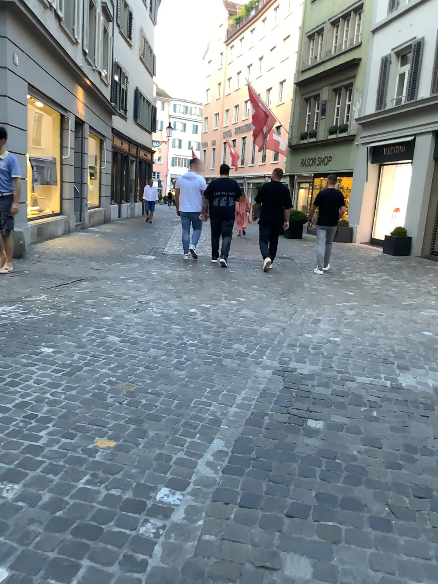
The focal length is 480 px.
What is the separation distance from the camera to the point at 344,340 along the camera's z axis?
176 inches

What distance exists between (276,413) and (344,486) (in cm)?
79

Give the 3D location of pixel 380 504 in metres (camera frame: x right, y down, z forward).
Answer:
(0.69, 0.92, 2.05)

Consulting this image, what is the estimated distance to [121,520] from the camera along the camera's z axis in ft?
6.04

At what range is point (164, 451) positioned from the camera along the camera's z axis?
2.36m

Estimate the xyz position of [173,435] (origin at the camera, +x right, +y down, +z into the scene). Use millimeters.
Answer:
(-234, 784, 2531)

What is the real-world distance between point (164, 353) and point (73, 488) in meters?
1.79

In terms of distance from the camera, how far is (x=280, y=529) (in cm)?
186

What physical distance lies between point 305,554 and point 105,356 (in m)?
2.20

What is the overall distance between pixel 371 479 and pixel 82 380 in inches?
71.2

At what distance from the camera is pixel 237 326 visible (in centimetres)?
469

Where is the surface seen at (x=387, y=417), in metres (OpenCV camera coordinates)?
(1.02, 0.79, 2.90)

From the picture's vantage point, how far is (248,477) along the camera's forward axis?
2209 mm

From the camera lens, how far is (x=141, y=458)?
228 cm

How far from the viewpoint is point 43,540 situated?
66.8 inches

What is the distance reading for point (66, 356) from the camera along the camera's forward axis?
3.48 m

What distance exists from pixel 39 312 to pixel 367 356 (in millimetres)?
2950

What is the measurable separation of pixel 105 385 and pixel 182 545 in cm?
145
